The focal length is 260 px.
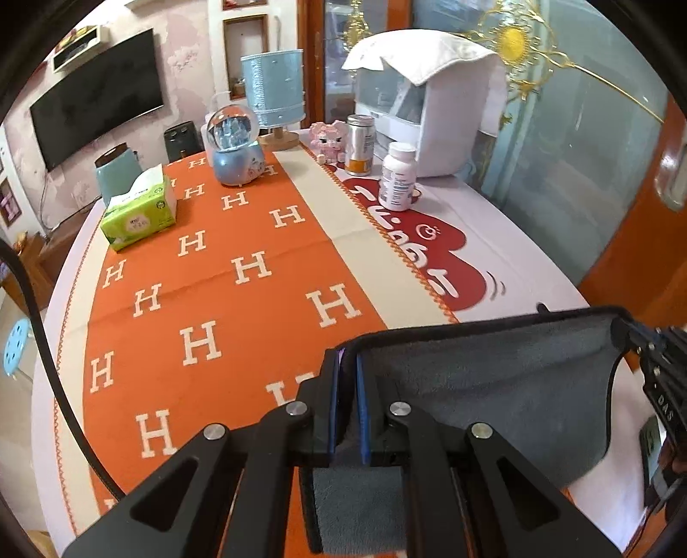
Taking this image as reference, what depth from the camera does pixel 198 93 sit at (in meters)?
1.211

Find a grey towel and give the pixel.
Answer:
(494, 386)

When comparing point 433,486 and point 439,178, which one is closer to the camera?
point 433,486

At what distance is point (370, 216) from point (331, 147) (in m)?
0.207

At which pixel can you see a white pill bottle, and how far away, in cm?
(397,176), 34.6 cm

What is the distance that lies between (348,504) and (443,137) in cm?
51.4

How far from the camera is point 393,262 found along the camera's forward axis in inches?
12.61

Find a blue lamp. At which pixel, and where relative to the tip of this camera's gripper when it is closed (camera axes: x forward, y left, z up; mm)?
(275, 90), offset (296, 141, 457)

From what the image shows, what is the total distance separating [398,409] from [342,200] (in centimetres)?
37.8

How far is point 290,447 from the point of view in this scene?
0.062 metres

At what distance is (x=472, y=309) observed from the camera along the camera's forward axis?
0.919 ft

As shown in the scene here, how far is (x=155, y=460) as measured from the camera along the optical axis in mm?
160

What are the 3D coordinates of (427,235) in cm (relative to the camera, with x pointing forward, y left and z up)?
(35.9, -12.1, 7.9)

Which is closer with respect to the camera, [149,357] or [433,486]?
[433,486]

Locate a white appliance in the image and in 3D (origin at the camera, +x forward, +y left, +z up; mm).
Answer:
(442, 116), at (351, -169, 293)

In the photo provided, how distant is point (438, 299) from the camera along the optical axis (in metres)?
0.287

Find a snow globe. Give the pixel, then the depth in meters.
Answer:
(236,146), 0.394 meters

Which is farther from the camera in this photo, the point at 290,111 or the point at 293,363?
the point at 290,111

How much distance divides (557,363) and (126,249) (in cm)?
62.9

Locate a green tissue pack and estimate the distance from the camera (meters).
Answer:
[140, 210], 0.315 meters

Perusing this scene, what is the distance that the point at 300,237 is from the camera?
346 mm

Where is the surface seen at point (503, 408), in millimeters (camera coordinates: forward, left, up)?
(180, -139, -102)

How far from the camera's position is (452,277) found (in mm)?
310
